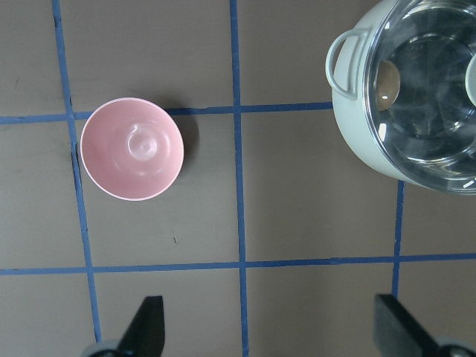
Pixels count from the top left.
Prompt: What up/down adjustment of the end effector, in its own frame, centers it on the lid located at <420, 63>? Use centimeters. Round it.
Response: Up 18 centimeters

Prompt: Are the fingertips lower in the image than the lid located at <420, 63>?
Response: Yes

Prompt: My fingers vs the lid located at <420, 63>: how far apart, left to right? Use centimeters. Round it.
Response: Right 22 centimeters

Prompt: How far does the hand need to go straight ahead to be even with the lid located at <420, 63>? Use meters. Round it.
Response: 0.31 meters

